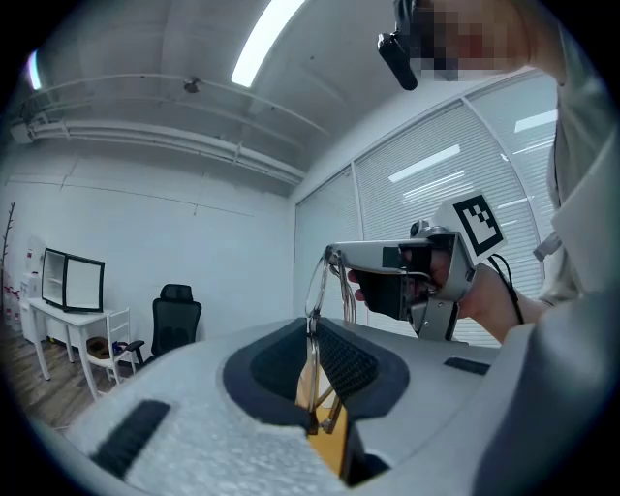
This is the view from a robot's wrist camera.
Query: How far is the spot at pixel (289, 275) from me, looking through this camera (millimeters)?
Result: 2035 mm.
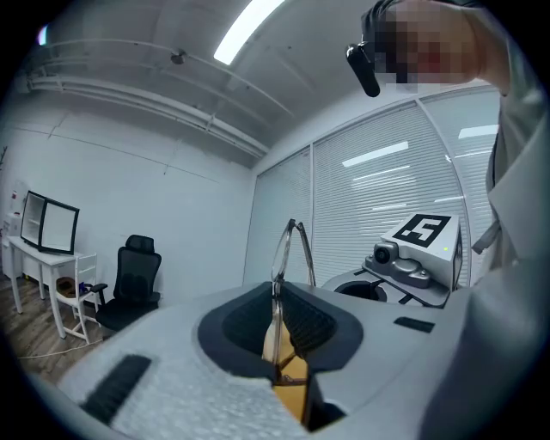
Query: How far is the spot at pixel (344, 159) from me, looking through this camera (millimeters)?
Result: 999 mm.
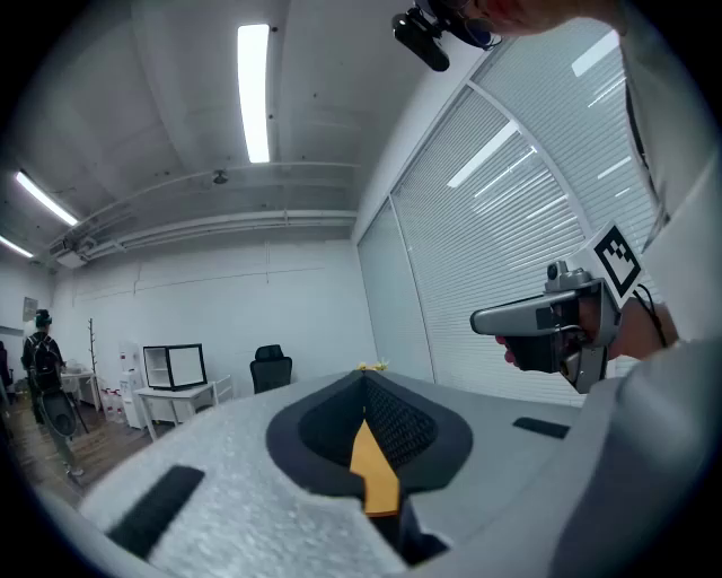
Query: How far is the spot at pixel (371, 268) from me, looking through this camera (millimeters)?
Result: 2128 mm.
